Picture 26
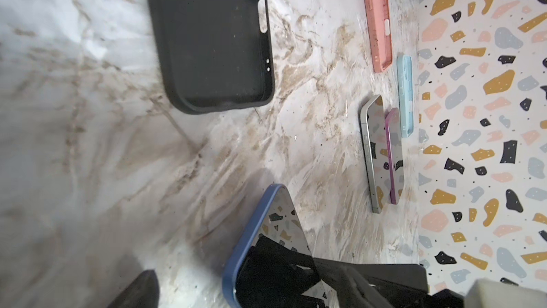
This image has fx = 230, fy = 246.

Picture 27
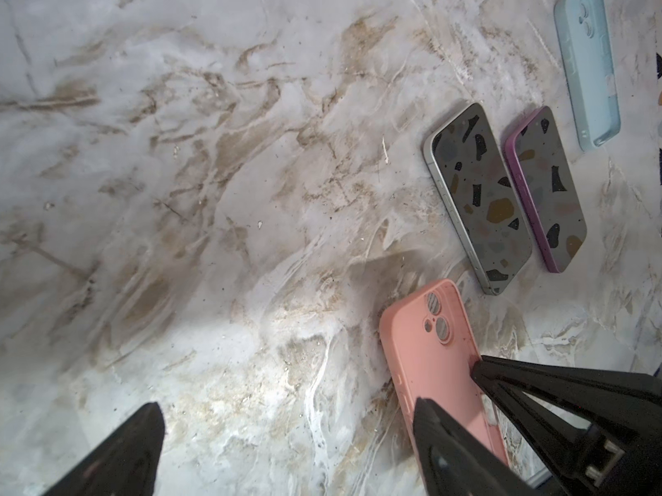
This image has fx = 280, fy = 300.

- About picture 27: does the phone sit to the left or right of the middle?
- Right
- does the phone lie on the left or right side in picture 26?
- Right
